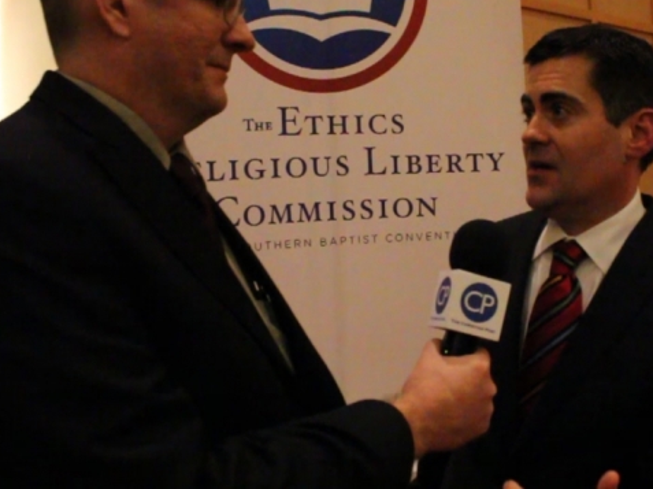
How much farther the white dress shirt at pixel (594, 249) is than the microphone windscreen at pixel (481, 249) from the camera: 206 mm.
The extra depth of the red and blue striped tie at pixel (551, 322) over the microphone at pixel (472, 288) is 294 mm.
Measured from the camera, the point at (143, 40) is 984 mm away.
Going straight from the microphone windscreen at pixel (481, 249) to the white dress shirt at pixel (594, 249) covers 266 mm.
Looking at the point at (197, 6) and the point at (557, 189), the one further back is the point at (557, 189).
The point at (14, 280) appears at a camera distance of 831 mm.
